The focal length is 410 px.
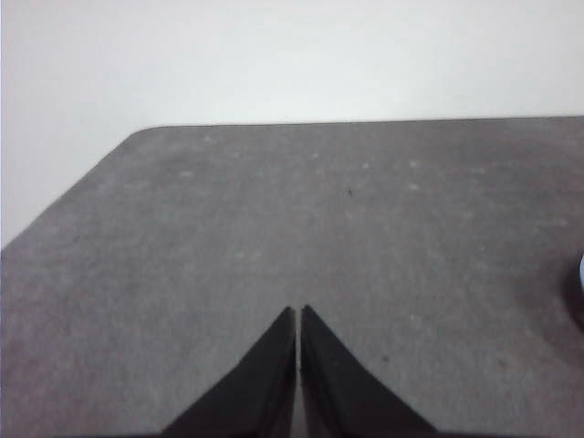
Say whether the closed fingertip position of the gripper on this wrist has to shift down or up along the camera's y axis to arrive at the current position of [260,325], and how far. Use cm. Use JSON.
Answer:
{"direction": "down", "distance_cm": 4.7}

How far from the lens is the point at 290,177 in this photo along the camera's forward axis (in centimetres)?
51.7

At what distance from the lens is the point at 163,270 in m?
0.358

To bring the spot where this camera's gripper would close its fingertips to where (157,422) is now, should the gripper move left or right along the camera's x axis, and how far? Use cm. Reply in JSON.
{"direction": "left", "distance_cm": 8.1}

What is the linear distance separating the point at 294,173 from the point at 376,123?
24.1 centimetres

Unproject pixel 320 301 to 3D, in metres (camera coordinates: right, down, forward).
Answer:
(0.017, 0.063, 0.319)

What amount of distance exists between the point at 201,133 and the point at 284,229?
13.10 inches

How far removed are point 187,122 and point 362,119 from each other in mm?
295

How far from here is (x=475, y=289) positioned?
328 millimetres

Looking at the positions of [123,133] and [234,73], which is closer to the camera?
[234,73]

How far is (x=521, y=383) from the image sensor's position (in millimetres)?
253

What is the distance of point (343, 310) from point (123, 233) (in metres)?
0.237

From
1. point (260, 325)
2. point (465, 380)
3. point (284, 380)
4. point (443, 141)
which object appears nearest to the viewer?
point (284, 380)

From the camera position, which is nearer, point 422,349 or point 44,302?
point 422,349

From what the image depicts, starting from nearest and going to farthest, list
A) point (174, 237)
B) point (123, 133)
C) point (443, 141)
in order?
point (174, 237) → point (443, 141) → point (123, 133)

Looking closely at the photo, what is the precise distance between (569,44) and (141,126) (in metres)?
0.701

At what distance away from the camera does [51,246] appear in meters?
0.394

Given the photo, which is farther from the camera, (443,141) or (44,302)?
(443,141)

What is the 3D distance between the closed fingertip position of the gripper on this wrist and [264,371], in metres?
0.039

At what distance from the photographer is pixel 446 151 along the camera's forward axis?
57.7 cm

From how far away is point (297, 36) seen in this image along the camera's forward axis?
2.095 ft

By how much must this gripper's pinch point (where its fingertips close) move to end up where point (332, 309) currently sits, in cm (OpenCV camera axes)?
(2.4, 3.8, 18.7)

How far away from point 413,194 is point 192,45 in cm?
41.7

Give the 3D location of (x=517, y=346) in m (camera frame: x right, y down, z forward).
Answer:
(0.146, 0.085, 0.278)

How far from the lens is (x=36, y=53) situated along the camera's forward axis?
64.2cm

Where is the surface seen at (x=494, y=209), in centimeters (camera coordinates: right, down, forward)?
(20.5, -1.1, 43.6)

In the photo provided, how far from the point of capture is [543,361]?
0.266 metres
